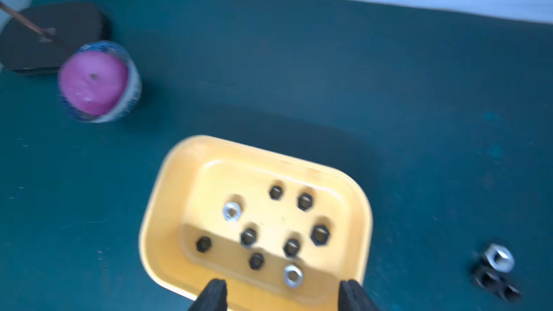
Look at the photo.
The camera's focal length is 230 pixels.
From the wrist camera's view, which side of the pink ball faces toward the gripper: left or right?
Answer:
right
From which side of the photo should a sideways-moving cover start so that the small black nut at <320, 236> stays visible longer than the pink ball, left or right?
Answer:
left
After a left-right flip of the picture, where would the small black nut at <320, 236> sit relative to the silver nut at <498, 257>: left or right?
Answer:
right
